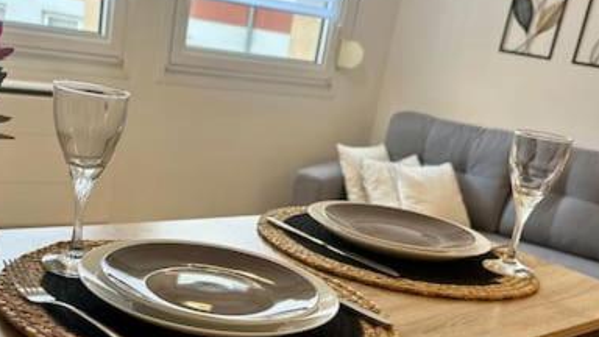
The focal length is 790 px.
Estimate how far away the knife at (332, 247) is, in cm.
126.7
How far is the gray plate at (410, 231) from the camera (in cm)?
137.6
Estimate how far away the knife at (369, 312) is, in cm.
100.5
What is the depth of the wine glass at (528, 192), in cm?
130.8
